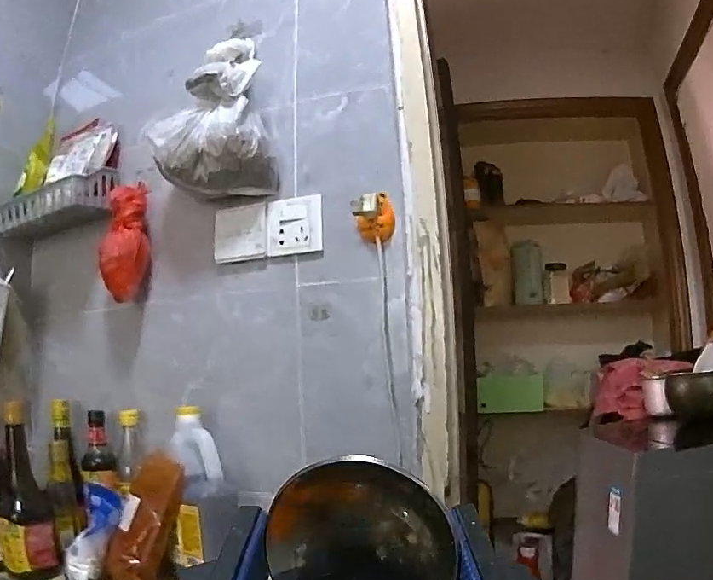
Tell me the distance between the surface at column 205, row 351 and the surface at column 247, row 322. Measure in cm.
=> 8.2 centimeters
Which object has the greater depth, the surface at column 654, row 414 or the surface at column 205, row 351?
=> The surface at column 654, row 414
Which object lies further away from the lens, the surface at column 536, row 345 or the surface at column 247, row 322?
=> The surface at column 536, row 345
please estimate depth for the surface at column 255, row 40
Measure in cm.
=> 83.0 centimeters
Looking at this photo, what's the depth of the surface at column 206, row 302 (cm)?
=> 77.1 centimeters
